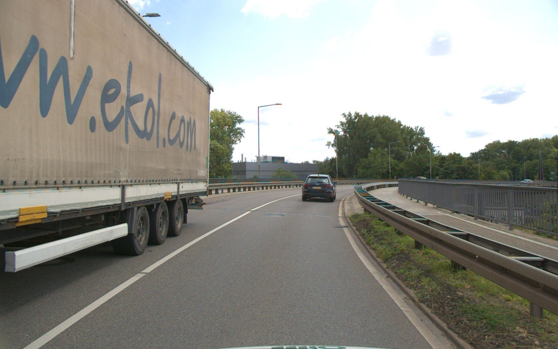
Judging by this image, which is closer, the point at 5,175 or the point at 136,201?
the point at 5,175

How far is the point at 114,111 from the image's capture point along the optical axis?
697 centimetres

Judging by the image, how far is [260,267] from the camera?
7.92 meters

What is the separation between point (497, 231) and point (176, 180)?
23.7 feet

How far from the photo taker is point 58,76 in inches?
211

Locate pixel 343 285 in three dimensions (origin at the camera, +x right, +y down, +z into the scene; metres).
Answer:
(0.87, 1.57, 6.81)

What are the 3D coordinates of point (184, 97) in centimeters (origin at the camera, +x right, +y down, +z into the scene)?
(-235, -169, 1120)

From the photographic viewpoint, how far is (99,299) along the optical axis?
594 cm

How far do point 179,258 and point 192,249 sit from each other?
1.00 m

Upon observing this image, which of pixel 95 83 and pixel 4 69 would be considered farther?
pixel 95 83

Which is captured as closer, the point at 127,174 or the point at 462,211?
the point at 127,174

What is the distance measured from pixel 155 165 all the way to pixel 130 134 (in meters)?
1.39

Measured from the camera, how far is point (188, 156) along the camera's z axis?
11.5 meters

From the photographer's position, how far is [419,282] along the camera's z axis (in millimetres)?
6333

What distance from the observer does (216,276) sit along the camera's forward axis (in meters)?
7.27

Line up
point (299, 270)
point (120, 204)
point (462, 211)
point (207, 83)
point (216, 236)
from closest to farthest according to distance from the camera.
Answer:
1. point (120, 204)
2. point (299, 270)
3. point (216, 236)
4. point (207, 83)
5. point (462, 211)

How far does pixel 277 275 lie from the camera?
289 inches

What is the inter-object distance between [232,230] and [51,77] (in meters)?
8.22

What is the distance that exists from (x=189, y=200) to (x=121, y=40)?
5.27m

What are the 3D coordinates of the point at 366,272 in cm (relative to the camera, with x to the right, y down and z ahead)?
(136, 156, 763)

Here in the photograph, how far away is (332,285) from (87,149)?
3.81 metres

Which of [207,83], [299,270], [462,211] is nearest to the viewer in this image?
[299,270]

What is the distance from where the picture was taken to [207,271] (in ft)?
24.9
